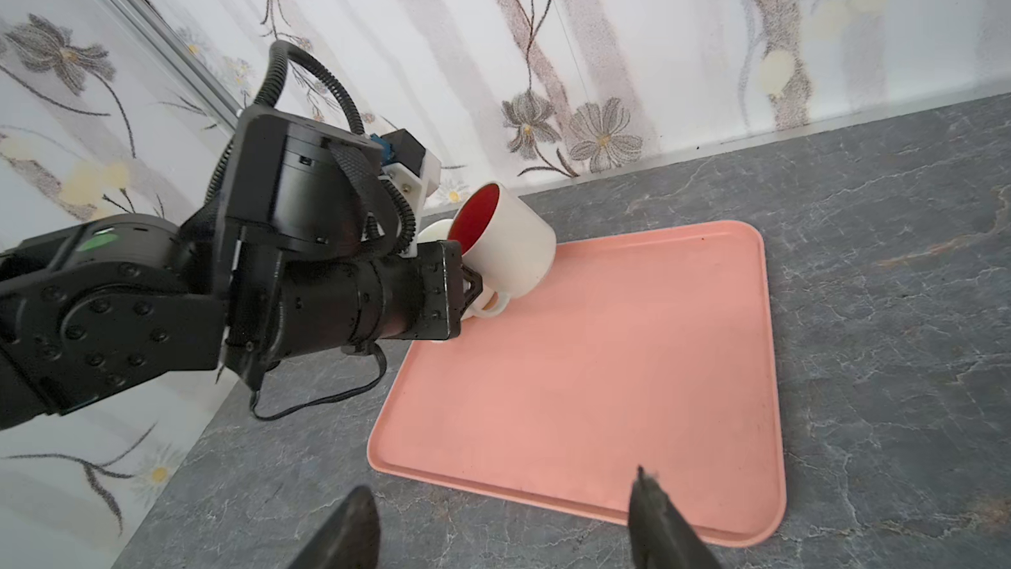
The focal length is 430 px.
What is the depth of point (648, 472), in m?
0.323
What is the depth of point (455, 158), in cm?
71.1
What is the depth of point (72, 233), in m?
0.217
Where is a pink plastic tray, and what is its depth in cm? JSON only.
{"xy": [618, 371], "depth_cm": 38.7}
